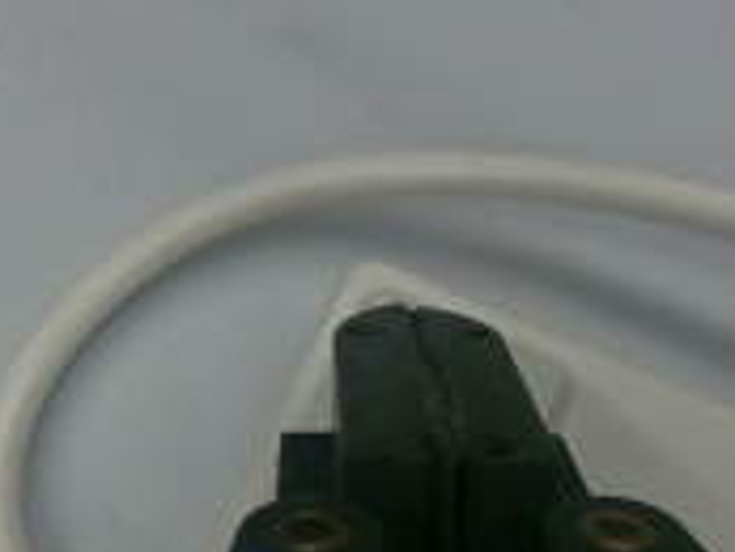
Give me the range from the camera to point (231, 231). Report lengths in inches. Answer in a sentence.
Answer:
In camera coordinates, point (231, 231) has a depth of 5.6 in.
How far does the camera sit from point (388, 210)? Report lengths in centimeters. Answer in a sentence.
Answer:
Relative to the camera, point (388, 210) sits at a depth of 15.2 cm.
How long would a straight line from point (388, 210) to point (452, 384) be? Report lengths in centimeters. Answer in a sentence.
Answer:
The actual distance between point (388, 210) and point (452, 384) is close to 6.8 cm.
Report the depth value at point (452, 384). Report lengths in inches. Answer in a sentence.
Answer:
Relative to the camera, point (452, 384) sits at a depth of 3.4 in.
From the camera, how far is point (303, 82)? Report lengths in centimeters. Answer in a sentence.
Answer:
The camera is separated from point (303, 82) by 16.3 cm.
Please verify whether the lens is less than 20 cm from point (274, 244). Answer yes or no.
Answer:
Yes
